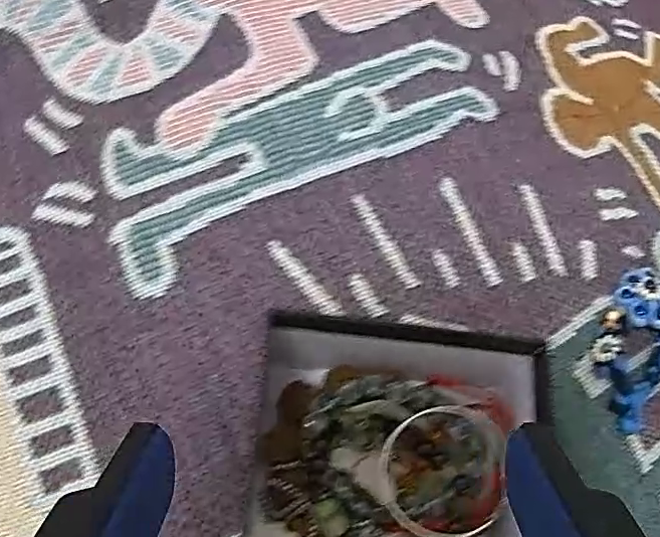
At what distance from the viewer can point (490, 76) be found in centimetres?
35.5

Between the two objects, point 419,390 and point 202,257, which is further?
point 202,257

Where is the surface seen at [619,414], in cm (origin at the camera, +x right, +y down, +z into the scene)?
(13.8, 7.0, 26.6)

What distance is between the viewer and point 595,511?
8.5cm

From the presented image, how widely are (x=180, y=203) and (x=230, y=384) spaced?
9.3 cm

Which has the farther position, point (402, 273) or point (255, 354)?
point (402, 273)

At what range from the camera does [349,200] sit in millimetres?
302

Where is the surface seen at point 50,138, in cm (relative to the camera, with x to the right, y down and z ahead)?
(-14.8, -6.9, 30.0)

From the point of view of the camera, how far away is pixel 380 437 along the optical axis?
22.9cm

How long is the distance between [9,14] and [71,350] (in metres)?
0.215

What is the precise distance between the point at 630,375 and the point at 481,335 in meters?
0.103

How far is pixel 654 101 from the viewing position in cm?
37.1

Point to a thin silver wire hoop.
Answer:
(444,475)

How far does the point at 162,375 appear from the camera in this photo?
0.253 metres

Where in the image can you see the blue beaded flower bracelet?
(640, 352)

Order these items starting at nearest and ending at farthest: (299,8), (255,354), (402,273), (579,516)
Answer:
(579,516) < (255,354) < (402,273) < (299,8)

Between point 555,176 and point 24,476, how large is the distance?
1.003 feet

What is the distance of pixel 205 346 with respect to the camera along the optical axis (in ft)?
0.856

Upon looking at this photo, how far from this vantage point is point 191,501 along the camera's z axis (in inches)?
9.10
